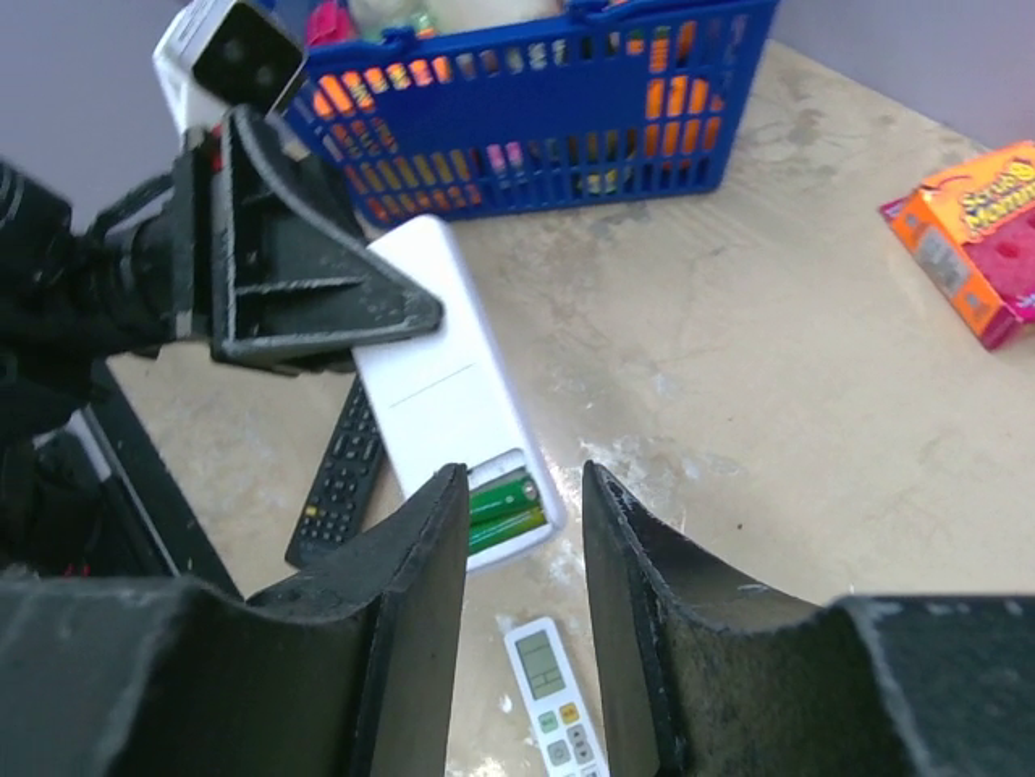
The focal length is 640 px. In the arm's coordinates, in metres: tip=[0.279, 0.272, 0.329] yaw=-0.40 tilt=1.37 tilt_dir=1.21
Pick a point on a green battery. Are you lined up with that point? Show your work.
Green battery: at (502, 530)
Going straight down, the gripper lands at: (606, 646)
Error right in the image ≈ -0.021 m
Error up in the image ≈ 0.009 m
Image right, in the arm's axes = (cos(yaw), sin(yaw)) = (cos(-0.40), sin(-0.40)) = (0.921, -0.389)
Image up, in the arm's axes = (-sin(yaw), cos(yaw)) = (0.389, 0.921)
Move = error right × image right + error up × image up = -0.021 × (0.921, -0.389) + 0.009 × (0.389, 0.921) = (-0.016, 0.016) m
Target = tip + move = (0.279, 0.272) + (-0.016, 0.016) = (0.263, 0.288) m
Length of the move = √((-0.016)² + 0.016²) = 0.023 m
Lined up (within 0.02 m)? 0.023 ≥ 0.02, so no
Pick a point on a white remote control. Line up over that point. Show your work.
White remote control: at (570, 745)
Going straight down, the gripper lands at: (606, 646)
Error right in the image ≈ -0.024 m
Error up in the image ≈ -0.058 m
Image right, in the arm's axes = (cos(yaw), sin(yaw)) = (cos(-0.40), sin(-0.40)) = (0.921, -0.389)
Image up, in the arm's axes = (-sin(yaw), cos(yaw)) = (0.389, 0.921)
Move = error right × image right + error up × image up = -0.024 × (0.921, -0.389) + (-0.058) × (0.389, 0.921) = (-0.045, -0.044) m
Target = tip + move = (0.279, 0.272) + (-0.045, -0.044) = (0.234, 0.228) m
Length of the move = √((-0.045)² + (-0.044)²) = 0.063 m
Lined up to begin with (within 0.02 m)? 0.063 ≥ 0.02, so no
